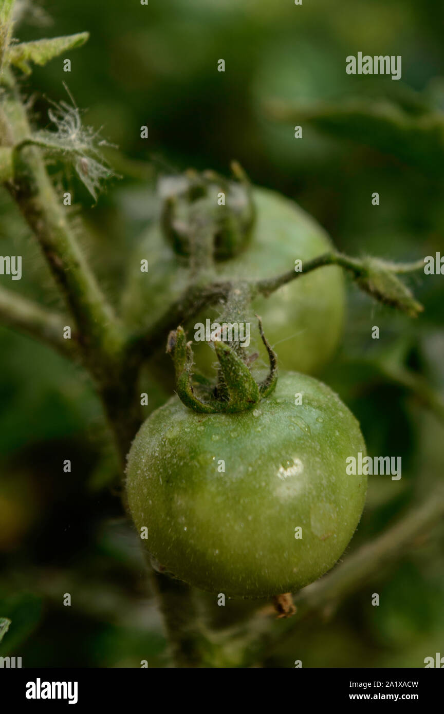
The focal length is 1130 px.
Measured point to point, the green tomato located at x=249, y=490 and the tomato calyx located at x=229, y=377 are 2.4 cm apart.
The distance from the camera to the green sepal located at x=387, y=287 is 24.3 cm.
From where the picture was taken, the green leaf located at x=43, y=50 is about 24.3 cm away.
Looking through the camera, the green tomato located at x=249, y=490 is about 22.0 cm away.
